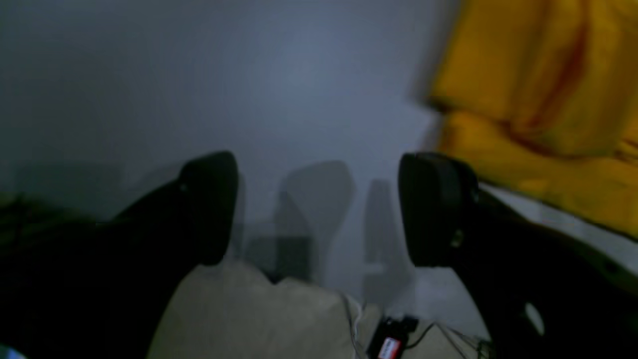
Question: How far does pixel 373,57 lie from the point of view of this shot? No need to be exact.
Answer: It's 0.14 meters away.

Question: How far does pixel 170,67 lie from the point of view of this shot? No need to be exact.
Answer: It's 0.14 meters away.

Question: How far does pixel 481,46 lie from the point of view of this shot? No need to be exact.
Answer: It's 0.14 meters away.

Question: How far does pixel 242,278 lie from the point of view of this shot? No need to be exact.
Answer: It's 0.15 meters away.

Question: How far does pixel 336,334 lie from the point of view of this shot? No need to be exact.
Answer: It's 0.16 meters away.

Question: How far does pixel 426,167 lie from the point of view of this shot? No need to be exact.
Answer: It's 0.08 meters away.

